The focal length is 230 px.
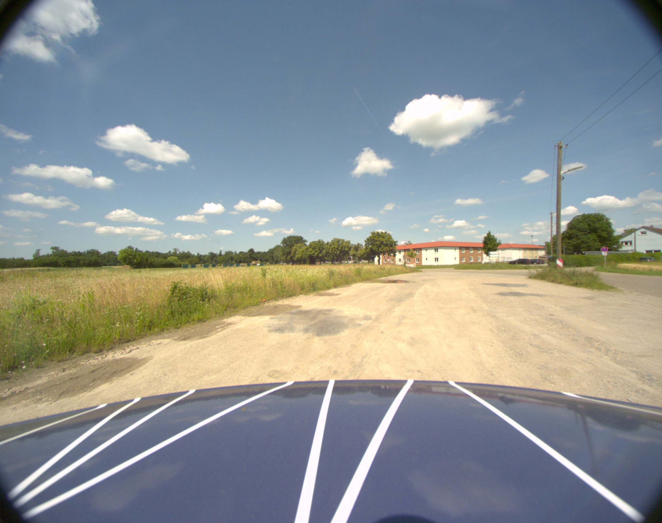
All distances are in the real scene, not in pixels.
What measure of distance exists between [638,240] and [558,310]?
344ft

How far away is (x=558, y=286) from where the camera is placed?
12.2 metres

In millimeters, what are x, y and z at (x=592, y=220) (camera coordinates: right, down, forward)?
(80678, -13673, 72139)

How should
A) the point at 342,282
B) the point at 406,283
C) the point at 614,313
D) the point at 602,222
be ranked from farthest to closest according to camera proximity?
the point at 602,222 > the point at 406,283 > the point at 342,282 > the point at 614,313

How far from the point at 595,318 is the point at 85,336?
40.3 feet

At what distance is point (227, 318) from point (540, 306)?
10261mm

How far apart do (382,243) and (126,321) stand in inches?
2306

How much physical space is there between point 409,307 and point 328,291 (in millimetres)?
6086

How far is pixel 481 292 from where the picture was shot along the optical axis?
11.2 metres

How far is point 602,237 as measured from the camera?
69.8 metres

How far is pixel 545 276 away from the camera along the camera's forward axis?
13.9m

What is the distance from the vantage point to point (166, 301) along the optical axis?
627 centimetres

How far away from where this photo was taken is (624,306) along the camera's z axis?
24.2ft

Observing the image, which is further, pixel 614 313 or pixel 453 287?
pixel 453 287

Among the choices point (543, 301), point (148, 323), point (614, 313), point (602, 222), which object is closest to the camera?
point (148, 323)

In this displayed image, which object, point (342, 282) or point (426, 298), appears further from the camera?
point (342, 282)

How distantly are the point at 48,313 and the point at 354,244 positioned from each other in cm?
6823

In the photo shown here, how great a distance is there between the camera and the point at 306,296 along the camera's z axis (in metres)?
11.2

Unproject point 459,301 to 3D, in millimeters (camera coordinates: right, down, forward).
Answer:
(4925, 1467, 8997)

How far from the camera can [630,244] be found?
231 feet

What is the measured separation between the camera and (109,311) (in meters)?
6.08

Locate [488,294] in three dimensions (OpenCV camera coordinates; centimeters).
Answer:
(710, 138, 1058)

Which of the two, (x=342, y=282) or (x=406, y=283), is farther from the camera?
(x=406, y=283)
